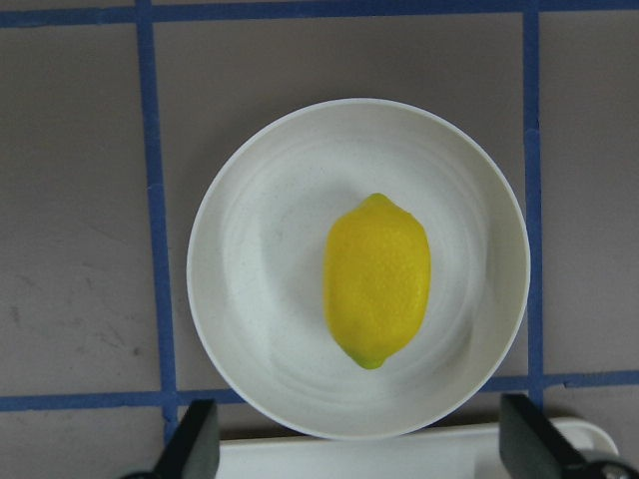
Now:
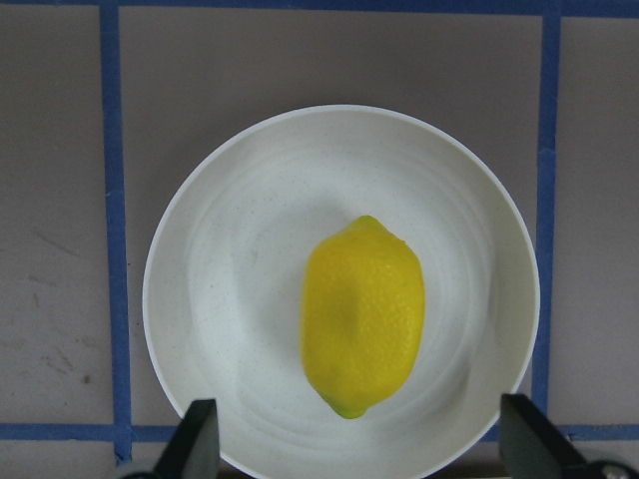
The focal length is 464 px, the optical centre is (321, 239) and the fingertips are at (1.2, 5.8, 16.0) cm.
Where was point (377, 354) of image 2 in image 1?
[392, 308]
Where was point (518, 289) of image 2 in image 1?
[512, 253]
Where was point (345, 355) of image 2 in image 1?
[365, 310]
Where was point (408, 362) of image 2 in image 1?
[419, 314]
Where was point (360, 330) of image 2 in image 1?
[377, 288]
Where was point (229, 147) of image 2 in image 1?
[255, 141]
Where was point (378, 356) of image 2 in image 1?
[393, 310]
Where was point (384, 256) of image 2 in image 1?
[395, 225]
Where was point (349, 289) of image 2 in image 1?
[366, 254]
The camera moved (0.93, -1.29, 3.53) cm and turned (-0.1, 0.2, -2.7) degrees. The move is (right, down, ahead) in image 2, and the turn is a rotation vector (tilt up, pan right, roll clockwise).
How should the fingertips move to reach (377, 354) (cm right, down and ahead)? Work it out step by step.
Same point in image 1: (392, 308)
Lens distortion: small
Without the rotation = (392, 308) rotated by (0.1, -0.2, 2.7) degrees = (387, 310)
Parallax in y = 310 - 354 = -44 px
Pixels from centre = 310 - 239 = 71 px
Depth = (focal length * move down - pixels from centre * move ahead) / parallax = (464 * (-1.29) - 71 * 3.53) / (-44) = (-598.56 - 250.63) / (-44) = -849.19 / (-44) = 19.3 cm
Right of the camera = (x - centre x) * depth / focal length = (377 - 321) * 19.3 / 464 = 2.3 cm
Down from the camera = (y - centre y) * depth / focal length = (354 - 239) * 19.3 / 464 = 4.8 cm
Offset = (right, down, depth) - fingertips = (2.3, 4.8, 19.3) - (1.2, 5.8, 16.0) = (1.1, -1.0, 3.3) cm
Would closing now pinch that exact spot? no
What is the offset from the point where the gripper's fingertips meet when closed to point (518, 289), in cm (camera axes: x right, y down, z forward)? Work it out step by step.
Same point in image 1: (512, 253)
Lens distortion: small
Without the rotation = (512, 253) rotated by (0.1, -0.2, 2.7) degrees = (509, 261)
Parallax in y = 261 - 289 = -28 px
Pixels from centre = 261 - 239 = 22 px
Depth = (focal length * move down - pixels from centre * move ahead) / parallax = (464 * (-1.29) - 22 * 3.53) / (-28) = (-598.56 - 77.66) / (-28) = -676.22 / (-28) = 24.2 cm
Right of the camera = (x - centre x) * depth / focal length = (518 - 321) * 24.2 / 464 = 10.3 cm
Down from the camera = (y - centre y) * depth / focal length = (289 - 239) * 24.2 / 464 = 2.6 cm
Offset = (right, down, depth) - fingertips = (10.3, 2.6, 24.2) - (1.2, 5.8, 16.0) = (9.1, -3.2, 8.2) cm
Would closing now pinch that exact spot? no
